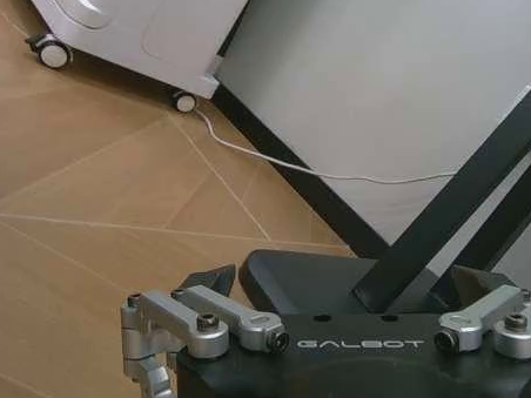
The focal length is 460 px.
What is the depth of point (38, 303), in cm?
38.0
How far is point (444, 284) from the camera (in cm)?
67.6
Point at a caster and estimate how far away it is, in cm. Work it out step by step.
Location: (54, 54)
Edge pixels: (39, 60), (59, 40)
Size in the image = sqrt((59 - 39)^2 + (60 - 40)^2) = 28 px
True size ≈ 4.9 cm
Distance = focal length * true size / size in the image = 460 * 4.9 / 28 = 80.5 cm
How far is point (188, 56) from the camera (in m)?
0.948
